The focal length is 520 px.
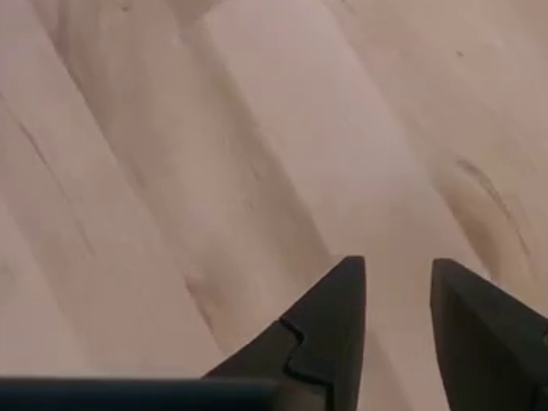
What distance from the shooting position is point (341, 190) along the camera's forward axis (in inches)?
6.77

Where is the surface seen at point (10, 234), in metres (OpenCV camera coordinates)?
(-0.095, 0.011, 0.208)

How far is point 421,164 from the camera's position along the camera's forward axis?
0.164 meters

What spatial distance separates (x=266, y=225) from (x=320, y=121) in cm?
4.0

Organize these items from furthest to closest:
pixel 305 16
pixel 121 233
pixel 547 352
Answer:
pixel 121 233
pixel 305 16
pixel 547 352

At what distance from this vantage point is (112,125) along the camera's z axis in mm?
195

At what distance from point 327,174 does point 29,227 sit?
0.112m

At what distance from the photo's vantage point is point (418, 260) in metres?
0.165

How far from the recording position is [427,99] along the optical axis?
163mm

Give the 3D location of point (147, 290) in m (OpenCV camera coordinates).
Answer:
(-0.043, 0.030, 0.192)

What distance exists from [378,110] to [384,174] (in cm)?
2.1

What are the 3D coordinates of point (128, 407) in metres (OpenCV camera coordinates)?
(-0.009, 0.013, 0.036)

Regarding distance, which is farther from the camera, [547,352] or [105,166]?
[105,166]

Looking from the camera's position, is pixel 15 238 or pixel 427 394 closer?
pixel 427 394

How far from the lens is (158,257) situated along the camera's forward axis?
0.627 feet

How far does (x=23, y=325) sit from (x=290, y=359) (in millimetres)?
171

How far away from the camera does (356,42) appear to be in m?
0.170

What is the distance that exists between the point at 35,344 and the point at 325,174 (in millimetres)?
123

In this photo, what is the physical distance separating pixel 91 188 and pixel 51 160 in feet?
0.063

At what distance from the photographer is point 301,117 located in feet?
0.575

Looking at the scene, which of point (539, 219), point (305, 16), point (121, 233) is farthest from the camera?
point (121, 233)

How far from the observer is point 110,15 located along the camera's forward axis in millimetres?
195
